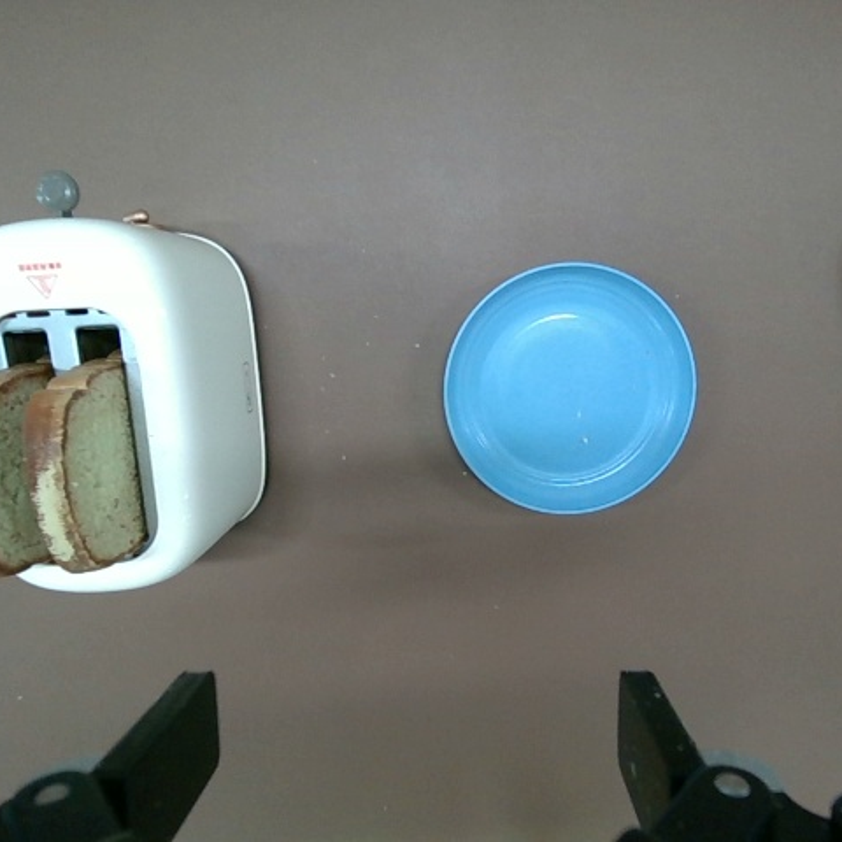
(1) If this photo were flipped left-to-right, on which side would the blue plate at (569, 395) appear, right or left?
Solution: left
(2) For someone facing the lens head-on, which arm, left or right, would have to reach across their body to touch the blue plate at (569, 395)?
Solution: right
